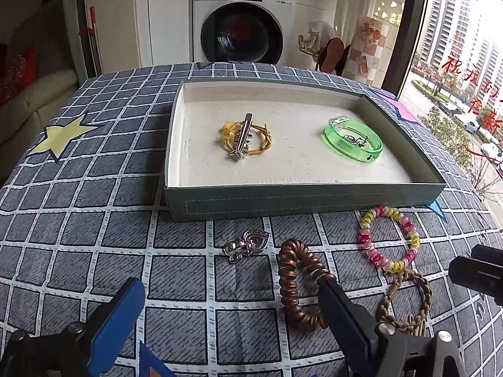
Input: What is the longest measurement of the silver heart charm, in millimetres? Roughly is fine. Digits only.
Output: 34
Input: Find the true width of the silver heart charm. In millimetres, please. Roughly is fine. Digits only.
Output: 16
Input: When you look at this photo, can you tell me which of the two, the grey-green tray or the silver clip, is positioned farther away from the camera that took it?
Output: silver clip
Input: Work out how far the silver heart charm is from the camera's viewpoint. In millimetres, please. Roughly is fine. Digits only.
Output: 155
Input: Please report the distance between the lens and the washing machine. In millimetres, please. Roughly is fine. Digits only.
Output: 915
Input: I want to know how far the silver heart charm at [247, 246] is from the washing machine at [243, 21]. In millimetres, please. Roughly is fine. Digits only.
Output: 1320
